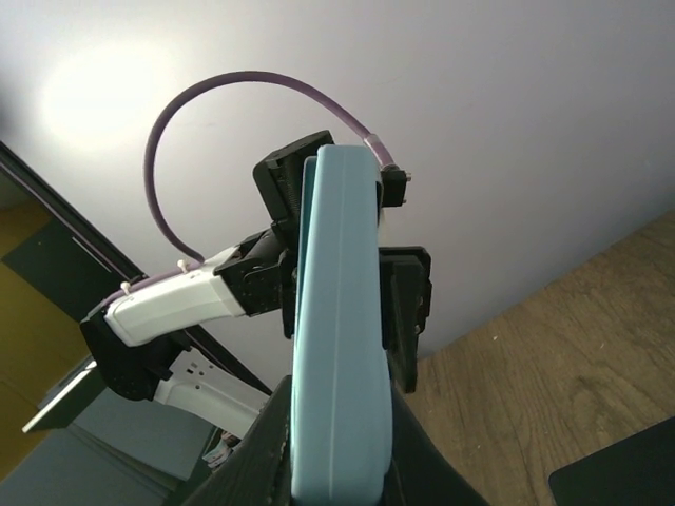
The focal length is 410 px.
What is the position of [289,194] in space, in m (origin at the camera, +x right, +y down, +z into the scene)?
(-0.037, -0.047, 0.329)

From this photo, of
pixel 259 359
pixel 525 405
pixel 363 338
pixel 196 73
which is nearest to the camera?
pixel 363 338

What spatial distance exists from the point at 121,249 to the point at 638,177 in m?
0.925

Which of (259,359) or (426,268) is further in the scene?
(259,359)

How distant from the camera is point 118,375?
486mm

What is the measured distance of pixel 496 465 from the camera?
48.3cm

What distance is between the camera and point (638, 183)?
2.135 ft

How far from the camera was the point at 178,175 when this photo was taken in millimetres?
728

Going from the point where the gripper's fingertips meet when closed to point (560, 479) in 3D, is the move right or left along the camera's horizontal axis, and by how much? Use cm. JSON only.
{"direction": "right", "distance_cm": 22.5}

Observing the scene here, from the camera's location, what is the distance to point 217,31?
2.050 ft

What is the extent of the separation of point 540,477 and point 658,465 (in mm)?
112

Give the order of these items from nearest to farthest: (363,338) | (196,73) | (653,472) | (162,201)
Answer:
(363,338) < (653,472) < (196,73) < (162,201)

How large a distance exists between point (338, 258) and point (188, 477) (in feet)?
12.626

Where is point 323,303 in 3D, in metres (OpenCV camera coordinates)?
(-0.002, 0.008, 0.068)

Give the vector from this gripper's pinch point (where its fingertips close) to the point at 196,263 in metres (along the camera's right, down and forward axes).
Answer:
(-0.146, -0.024, 0.333)

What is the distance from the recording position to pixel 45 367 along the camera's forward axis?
3.131 meters

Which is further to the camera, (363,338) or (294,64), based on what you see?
(294,64)

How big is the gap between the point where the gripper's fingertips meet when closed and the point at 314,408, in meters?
0.040

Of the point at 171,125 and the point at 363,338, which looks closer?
the point at 363,338

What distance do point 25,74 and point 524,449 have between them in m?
0.933

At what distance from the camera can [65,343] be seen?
327.2 centimetres

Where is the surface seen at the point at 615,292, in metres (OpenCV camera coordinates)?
(0.381, 0.054, 0.554)

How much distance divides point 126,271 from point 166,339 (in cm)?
36.6

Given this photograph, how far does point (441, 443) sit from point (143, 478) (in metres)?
3.395

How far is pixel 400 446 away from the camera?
6.1cm

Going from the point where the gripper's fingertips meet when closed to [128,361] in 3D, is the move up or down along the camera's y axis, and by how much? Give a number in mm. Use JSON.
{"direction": "down", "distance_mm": 92}

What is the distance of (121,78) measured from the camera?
0.669 metres
